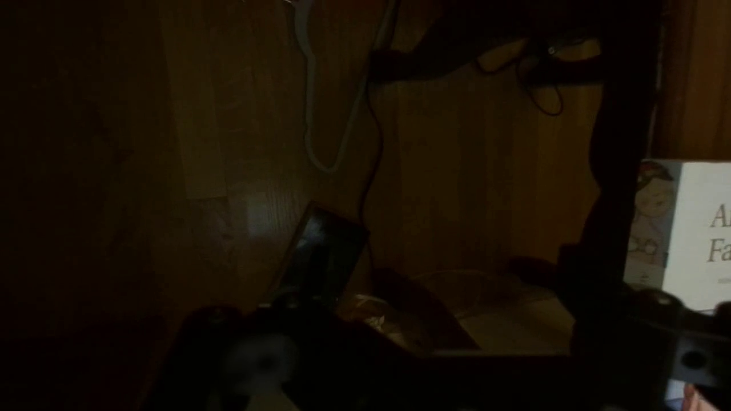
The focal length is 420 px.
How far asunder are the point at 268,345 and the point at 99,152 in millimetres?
601

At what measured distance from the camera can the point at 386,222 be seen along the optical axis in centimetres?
74.1

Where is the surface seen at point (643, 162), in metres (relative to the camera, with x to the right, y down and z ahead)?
(0.132, -0.022, 0.202)

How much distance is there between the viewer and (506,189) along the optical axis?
2.655 ft

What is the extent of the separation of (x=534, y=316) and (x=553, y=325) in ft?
0.14

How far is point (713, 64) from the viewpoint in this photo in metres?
0.21

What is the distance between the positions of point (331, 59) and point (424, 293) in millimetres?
390

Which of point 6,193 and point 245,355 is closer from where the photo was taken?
point 245,355

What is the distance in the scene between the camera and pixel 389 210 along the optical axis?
74.0 centimetres

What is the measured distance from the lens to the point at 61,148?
572mm

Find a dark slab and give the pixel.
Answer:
[320,257]

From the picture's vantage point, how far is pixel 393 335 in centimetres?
73.3

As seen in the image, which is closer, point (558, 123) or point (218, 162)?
point (218, 162)

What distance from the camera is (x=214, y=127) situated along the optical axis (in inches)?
24.71

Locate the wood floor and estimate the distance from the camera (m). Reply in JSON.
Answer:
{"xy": [217, 172], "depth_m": 0.640}

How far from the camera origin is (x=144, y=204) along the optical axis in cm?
61.6

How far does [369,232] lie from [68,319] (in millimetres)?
466

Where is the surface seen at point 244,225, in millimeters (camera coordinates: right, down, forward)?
(-198, 28, 666)

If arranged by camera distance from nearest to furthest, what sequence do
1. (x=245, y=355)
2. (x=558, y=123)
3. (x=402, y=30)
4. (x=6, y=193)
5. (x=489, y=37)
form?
(x=245, y=355) → (x=489, y=37) → (x=6, y=193) → (x=402, y=30) → (x=558, y=123)
